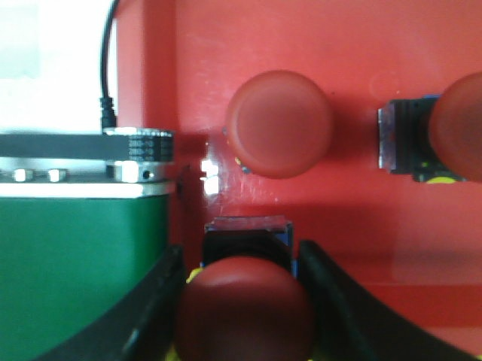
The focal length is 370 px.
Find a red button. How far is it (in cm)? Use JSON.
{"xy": [280, 116], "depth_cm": 12.8}
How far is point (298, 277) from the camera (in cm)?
11.1
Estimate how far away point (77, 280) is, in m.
0.14
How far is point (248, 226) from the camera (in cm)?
13.1
